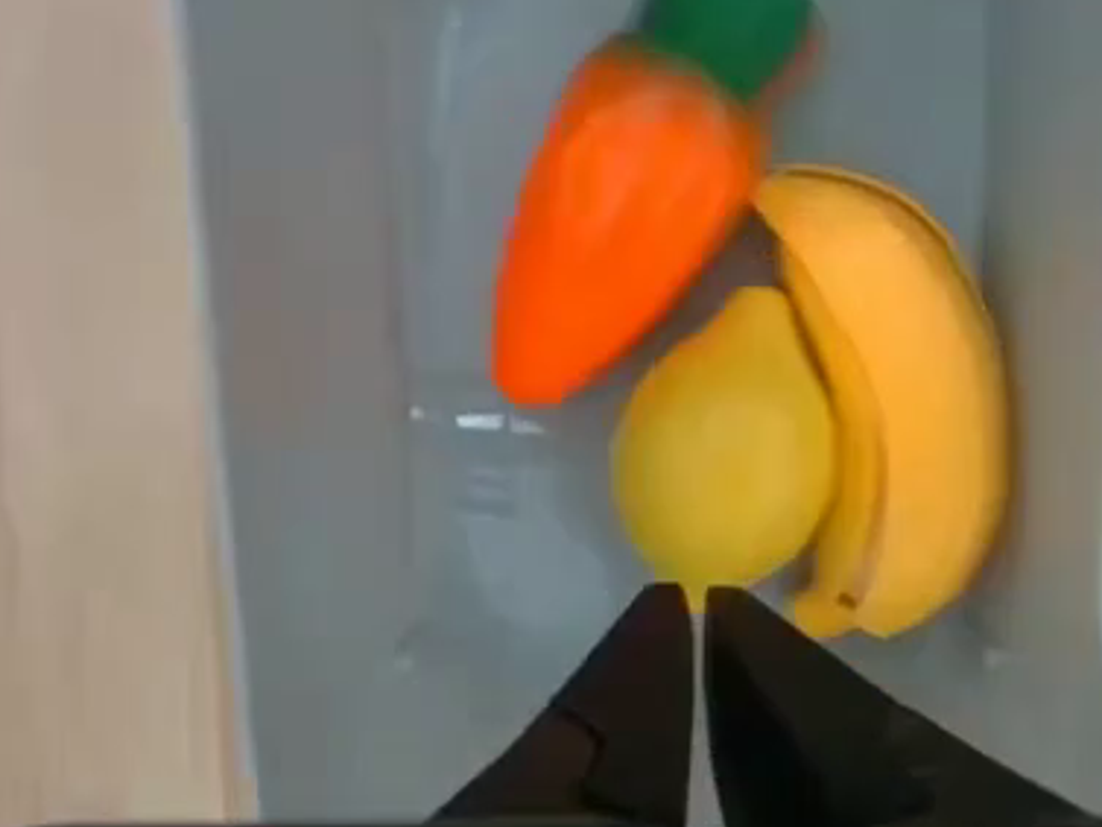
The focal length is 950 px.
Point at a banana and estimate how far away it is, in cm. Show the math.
Pixel: (895, 319)
Edges: (869, 181), (910, 626)
Size in the image = √((910 − 869)² + (626 − 181)²) = 447 px
Actual size ≈ 8.3 cm
Distance from the camera = focal length × actual size ÷ size in the image = 950 × 8.3 ÷ 447 = 17.6 cm
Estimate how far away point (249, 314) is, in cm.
20.3
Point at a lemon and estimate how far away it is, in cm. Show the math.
Pixel: (729, 428)
Edges: (631, 542), (818, 377)
Size in the image = √((818 − 631)² + (542 − 377)²) = 249 px
Actual size ≈ 4.5 cm
Distance from the camera = focal length × actual size ÷ size in the image = 950 × 4.5 ÷ 249 = 17.2 cm
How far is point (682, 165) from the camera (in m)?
0.158
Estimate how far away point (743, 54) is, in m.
0.164
